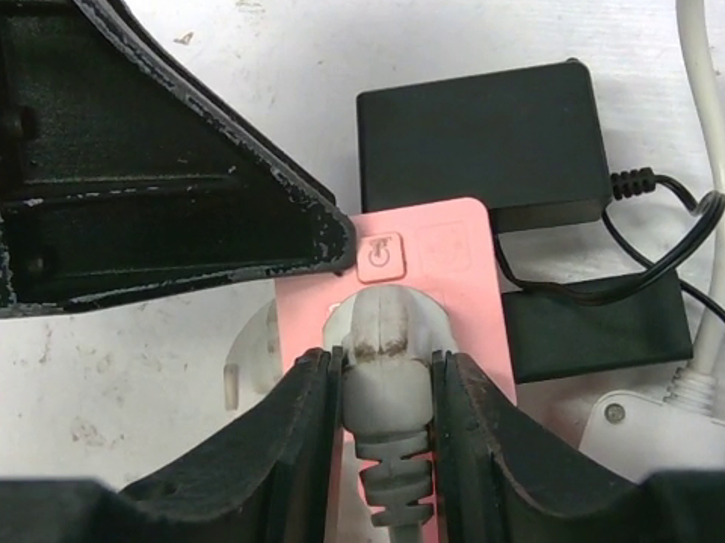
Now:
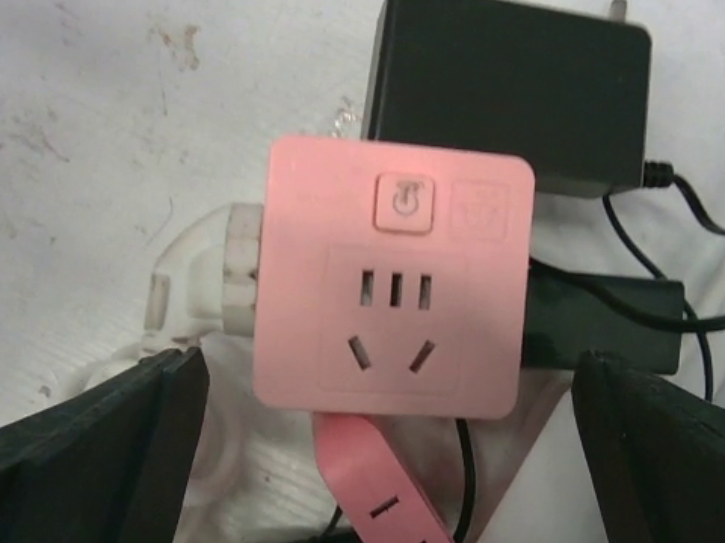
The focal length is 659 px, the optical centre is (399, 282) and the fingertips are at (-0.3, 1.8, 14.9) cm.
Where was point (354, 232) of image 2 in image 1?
[346, 290]
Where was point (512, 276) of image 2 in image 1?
[485, 295]
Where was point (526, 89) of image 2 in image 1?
[482, 142]
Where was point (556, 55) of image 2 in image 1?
[501, 108]
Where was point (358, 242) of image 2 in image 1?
[350, 296]
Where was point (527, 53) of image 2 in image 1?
[476, 114]
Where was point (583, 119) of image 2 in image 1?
[538, 152]
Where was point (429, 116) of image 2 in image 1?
[406, 187]
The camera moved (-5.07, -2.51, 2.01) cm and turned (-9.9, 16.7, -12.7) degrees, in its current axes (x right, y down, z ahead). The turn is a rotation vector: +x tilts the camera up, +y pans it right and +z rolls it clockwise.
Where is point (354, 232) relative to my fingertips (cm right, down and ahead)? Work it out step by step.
Match in image 1: (346, 290)
Lens distortion: small
Corrected for the turn = (346, 290) rotated by (9.9, -16.7, 12.7) degrees = (154, 136)
Shift in x = 154 - 354 = -200 px
Pixels from centre = 154 - 399 = -245 px
Depth = (focal length × move right - pixels from centre × move ahead) / shift = (659 × (-5.07) - (-245) × 2.01) / (-200) = (-3341.13 - (-492.45)) / (-200) = -2848.68 / (-200) = 14.2 cm
Right of the camera = (x - centre x) × depth / focal length = (354 - 399) × 14.2 / 659 = -1.0 cm
Down from the camera = (y - centre y) × depth / focal length = (232 - 282) × 14.2 / 659 = -1.1 cm
Offset = (right, down, depth) - fingertips = (-1.0, -1.1, 14.2) - (-0.3, 1.8, 14.9) = (-0.7, -2.9, -0.7) cm
Would closing now pinch that exact spot? no
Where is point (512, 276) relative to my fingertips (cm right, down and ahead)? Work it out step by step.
Match in image 1: (485, 295)
Lens distortion: small
Corrected for the turn = (485, 295) rotated by (9.9, -16.7, 12.7) degrees = (300, 178)
Shift in x = 300 - 512 = -212 px
Pixels from centre = 300 - 399 = -99 px
Depth = (focal length × move right - pixels from centre × move ahead) / shift = (659 × (-5.07) - (-99) × 2.01) / (-212) = (-3341.13 - (-198.99)) / (-212) = -3142.14 / (-212) = 14.8 cm
Right of the camera = (x - centre x) × depth / focal length = (512 - 399) × 14.8 / 659 = 2.5 cm
Down from the camera = (y - centre y) × depth / focal length = (276 - 282) × 14.8 / 659 = -0.1 cm
Offset = (right, down, depth) - fingertips = (2.5, -0.1, 14.8) - (-0.3, 1.8, 14.9) = (2.8, -1.9, -0.1) cm
Would closing now pinch that exact spot? maybe
